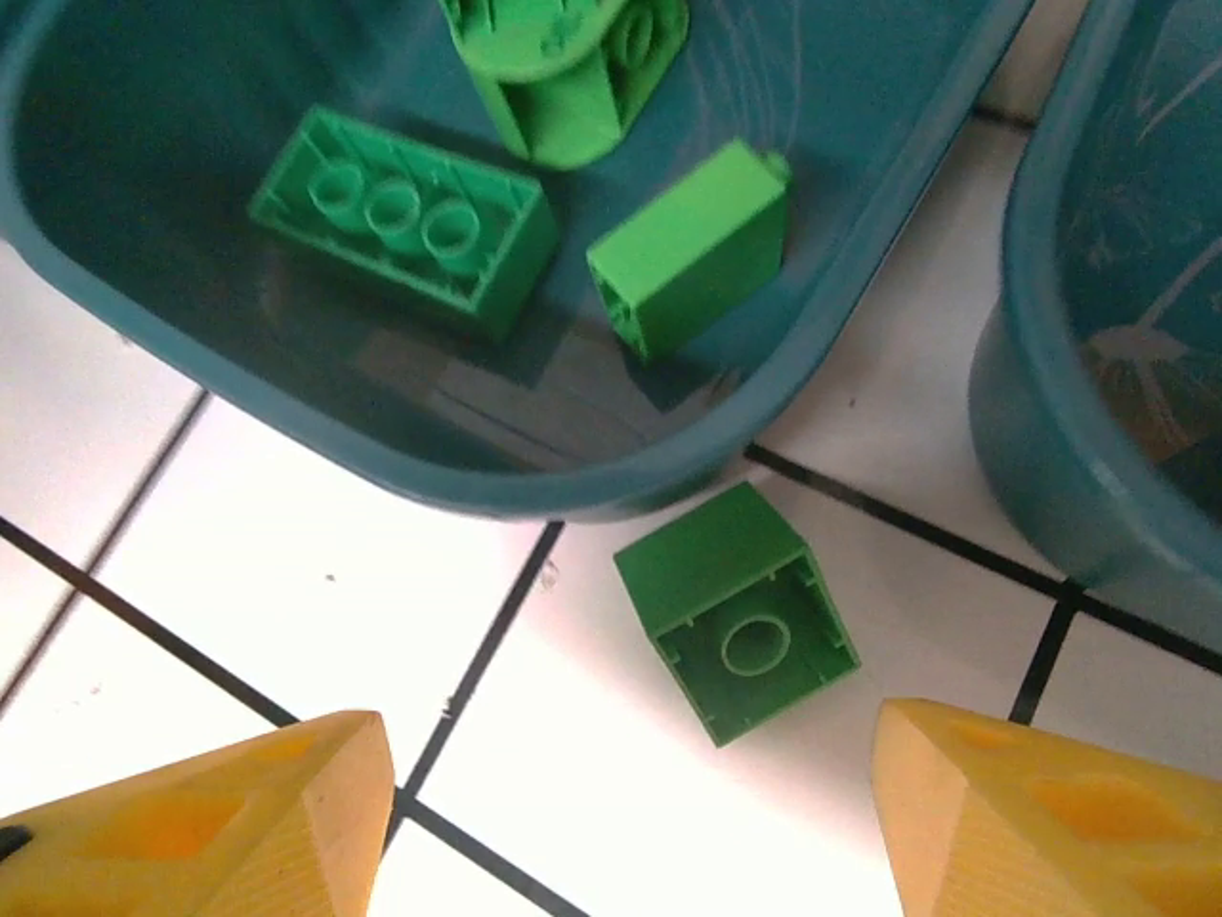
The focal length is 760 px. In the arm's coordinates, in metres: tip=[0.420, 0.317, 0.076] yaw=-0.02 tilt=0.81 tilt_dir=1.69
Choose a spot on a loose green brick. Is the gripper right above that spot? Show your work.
Loose green brick: at (736, 612)
Going straight down, the gripper lands at: (670, 738)
Error right in the image: about 0.015 m
Error up in the image: about 0.022 m
Image right, in the arm's axes = (cos(yaw), sin(yaw)) = (cos(-0.02), sin(-0.02)) = (1.000, -0.020)
Image up, in the arm's axes = (-sin(yaw), cos(yaw)) = (0.020, 1.000)
Move = error right * image right + error up * image up = 0.015 * (1.000, -0.020) + 0.022 * (0.020, 1.000) = (0.015, 0.022) m
New position = tip + move = (0.420, 0.317) + (0.015, 0.022) = (0.435, 0.339) m
Length of the move = sqrt(0.015^2 + 0.022^2) = 0.027 m
Lined up (within 0.02 m)? 0.027 >= 0.02, so no
